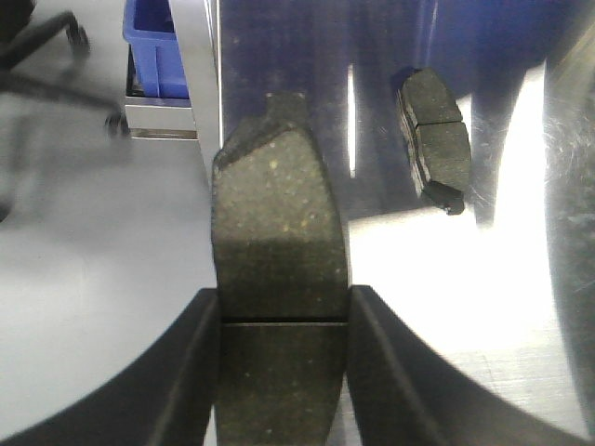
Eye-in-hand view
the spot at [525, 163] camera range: 330 millimetres
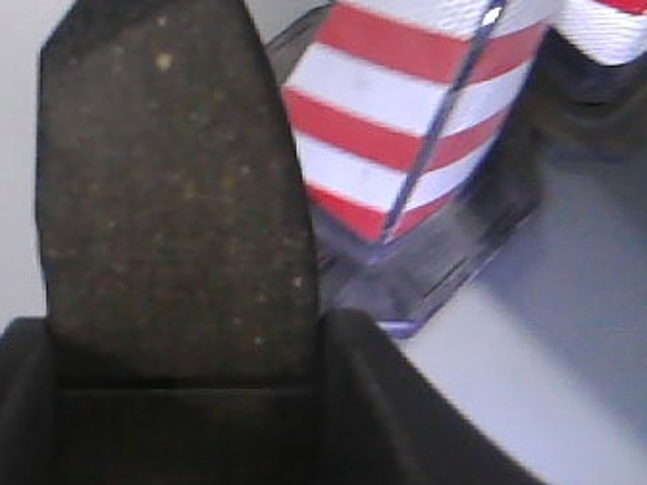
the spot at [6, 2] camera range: 1234 millimetres
